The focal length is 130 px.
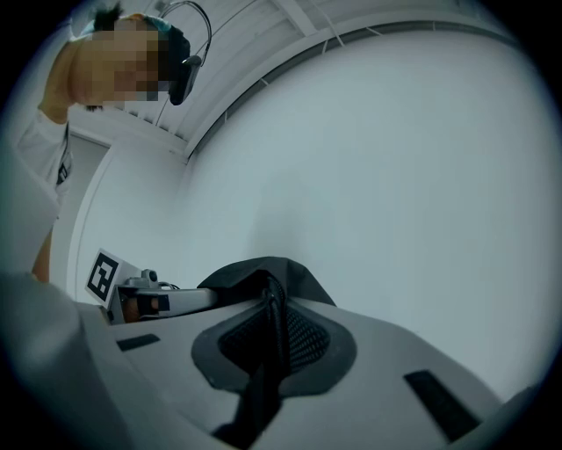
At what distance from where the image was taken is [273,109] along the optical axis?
67.0cm

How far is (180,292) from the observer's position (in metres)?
0.119

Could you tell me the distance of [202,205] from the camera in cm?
86.8

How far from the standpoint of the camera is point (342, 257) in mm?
291

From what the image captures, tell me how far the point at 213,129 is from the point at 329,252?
174.9 centimetres

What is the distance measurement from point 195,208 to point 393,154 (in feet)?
3.882

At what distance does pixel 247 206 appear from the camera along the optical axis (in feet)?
1.833

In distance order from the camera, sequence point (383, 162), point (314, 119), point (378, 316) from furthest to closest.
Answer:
point (314, 119), point (383, 162), point (378, 316)

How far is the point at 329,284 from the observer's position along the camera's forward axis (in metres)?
0.294

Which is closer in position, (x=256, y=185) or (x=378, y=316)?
(x=378, y=316)

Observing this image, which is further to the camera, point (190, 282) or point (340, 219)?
point (190, 282)

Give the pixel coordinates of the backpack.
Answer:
[255, 274]

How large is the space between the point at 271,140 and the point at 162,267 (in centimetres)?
139.8

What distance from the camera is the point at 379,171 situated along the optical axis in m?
0.276

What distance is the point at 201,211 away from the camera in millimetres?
852

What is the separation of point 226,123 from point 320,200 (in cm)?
143.3

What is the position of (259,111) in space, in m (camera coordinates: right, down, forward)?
(-0.157, -0.837, 0.782)

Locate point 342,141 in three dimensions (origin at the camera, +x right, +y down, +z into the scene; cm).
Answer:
(19.5, -26.6, 35.6)
